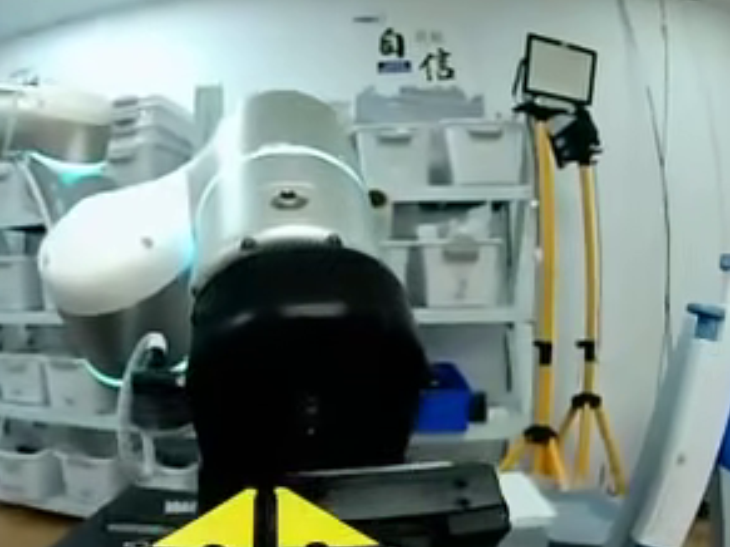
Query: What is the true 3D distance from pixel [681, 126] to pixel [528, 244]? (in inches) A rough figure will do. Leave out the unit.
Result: 46
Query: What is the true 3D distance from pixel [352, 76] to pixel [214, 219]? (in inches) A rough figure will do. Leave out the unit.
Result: 90
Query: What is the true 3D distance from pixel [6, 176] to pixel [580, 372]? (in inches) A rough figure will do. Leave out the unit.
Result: 106
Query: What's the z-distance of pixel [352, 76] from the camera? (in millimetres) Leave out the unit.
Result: 2364
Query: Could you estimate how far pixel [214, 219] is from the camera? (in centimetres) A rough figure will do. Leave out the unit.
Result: 25
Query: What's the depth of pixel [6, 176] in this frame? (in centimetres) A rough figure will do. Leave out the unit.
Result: 189
